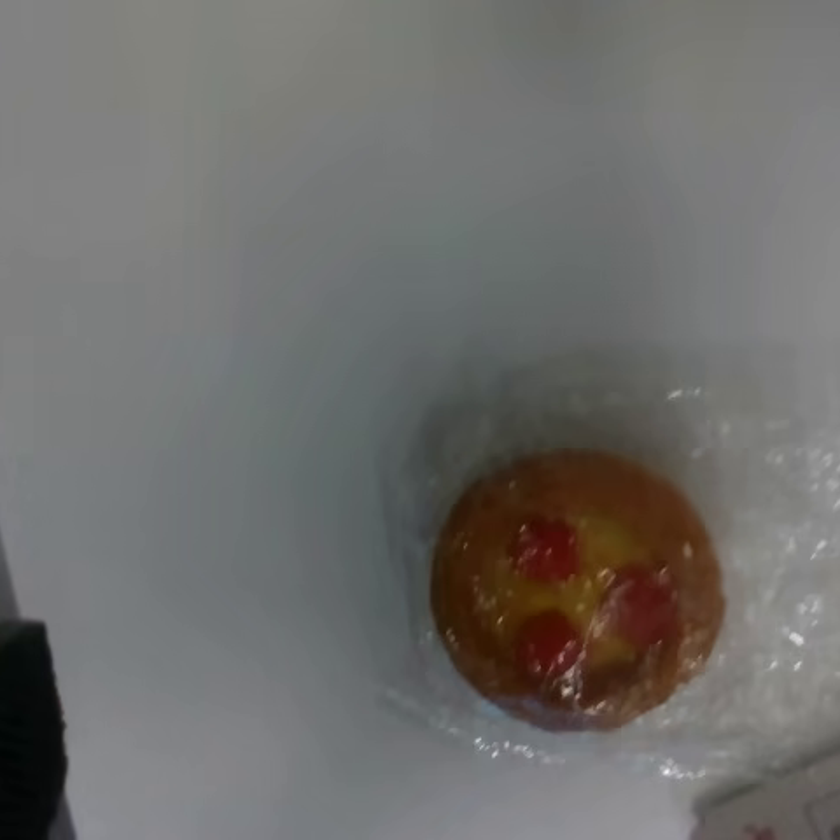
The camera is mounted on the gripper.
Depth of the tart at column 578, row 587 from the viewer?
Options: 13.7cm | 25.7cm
25.7cm
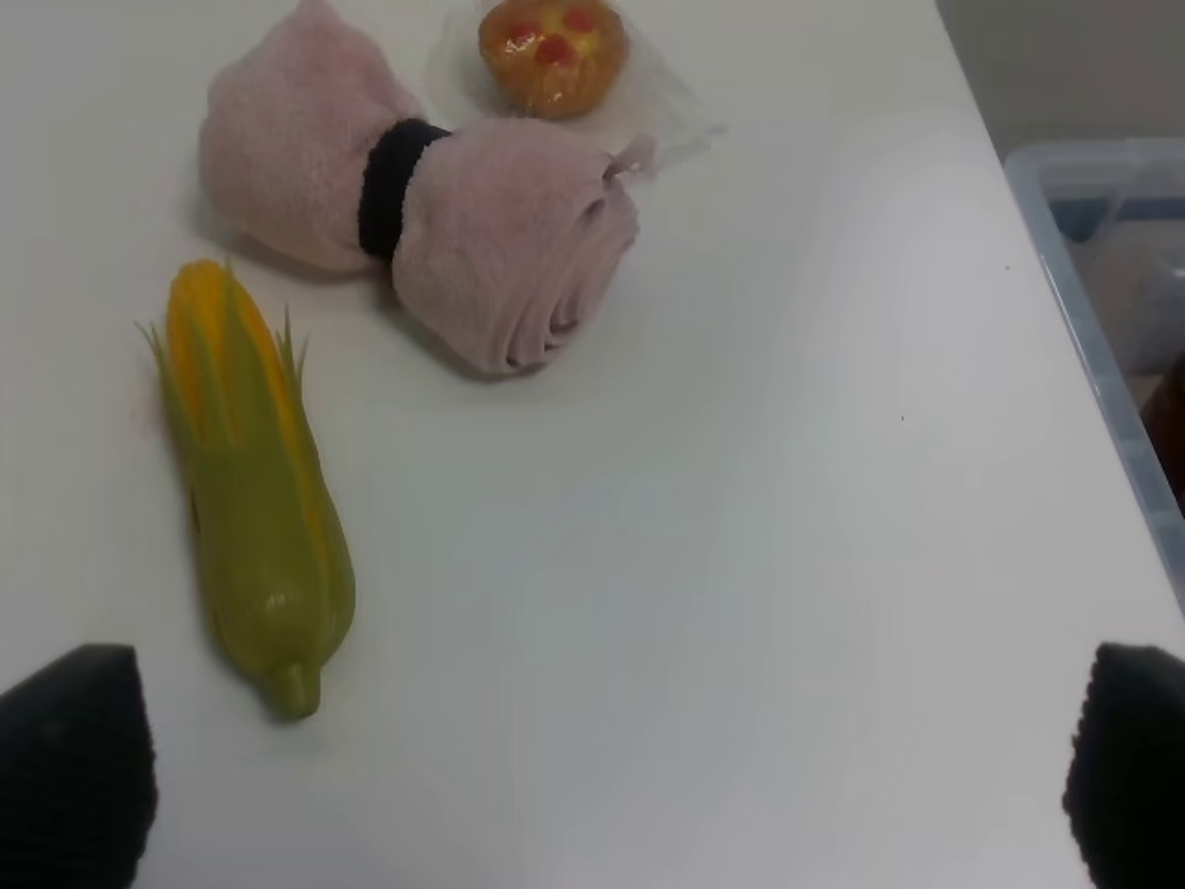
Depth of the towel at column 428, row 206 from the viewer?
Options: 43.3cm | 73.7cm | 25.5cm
43.3cm
